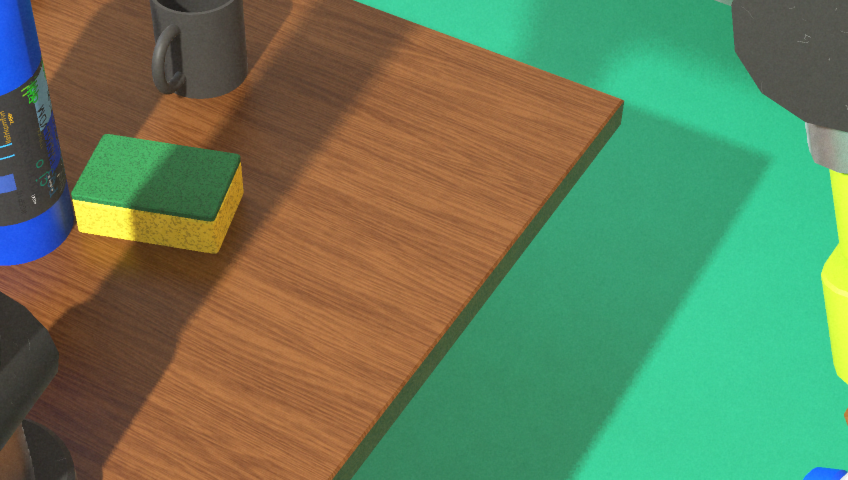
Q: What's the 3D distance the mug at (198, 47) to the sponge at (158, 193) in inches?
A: ~6.3in.
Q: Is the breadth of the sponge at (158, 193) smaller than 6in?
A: Yes.
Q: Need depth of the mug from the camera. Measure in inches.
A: ~47.0in.
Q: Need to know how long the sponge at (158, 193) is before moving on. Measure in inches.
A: ~4.7in.
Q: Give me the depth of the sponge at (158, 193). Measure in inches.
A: ~42.9in.
